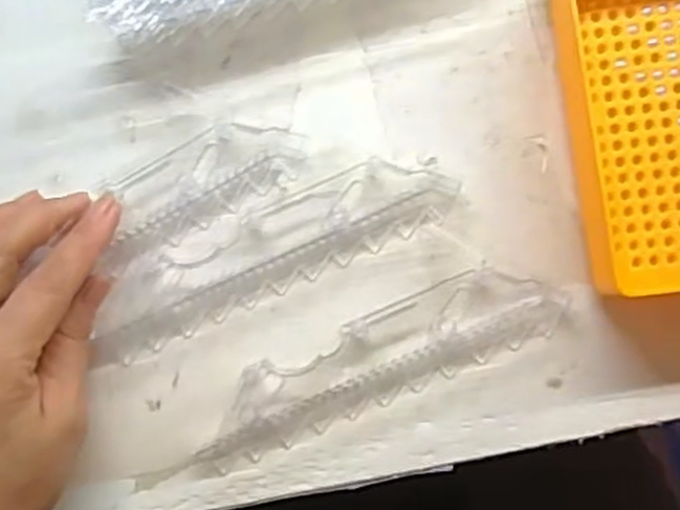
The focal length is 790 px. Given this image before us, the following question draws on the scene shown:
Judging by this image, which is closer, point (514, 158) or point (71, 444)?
point (71, 444)

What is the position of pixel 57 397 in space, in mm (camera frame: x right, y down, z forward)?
(-112, 56, 305)

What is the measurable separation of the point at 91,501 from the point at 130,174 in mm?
143

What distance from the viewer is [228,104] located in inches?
13.76

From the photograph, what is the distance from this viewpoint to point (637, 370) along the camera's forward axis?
0.343 meters

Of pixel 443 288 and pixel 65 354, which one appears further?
pixel 443 288

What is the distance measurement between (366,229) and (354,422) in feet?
0.271

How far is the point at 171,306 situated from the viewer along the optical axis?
34.1cm

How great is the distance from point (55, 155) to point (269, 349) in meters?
0.131

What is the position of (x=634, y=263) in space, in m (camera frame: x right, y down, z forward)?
(0.120, 0.003, 0.336)

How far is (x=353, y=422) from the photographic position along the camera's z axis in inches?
13.32

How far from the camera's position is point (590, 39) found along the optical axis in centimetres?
34.4

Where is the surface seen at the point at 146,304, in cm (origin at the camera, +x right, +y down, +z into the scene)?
(-8.5, 2.2, 33.9)

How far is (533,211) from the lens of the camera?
1.138 feet

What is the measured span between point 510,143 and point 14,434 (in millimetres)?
236

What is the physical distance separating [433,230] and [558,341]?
7.0cm

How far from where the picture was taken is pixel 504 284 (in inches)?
13.50

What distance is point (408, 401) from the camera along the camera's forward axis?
0.339m

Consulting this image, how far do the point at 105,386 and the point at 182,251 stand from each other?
6.8 centimetres

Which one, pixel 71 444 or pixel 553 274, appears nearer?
pixel 71 444

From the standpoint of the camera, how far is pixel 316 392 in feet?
1.113
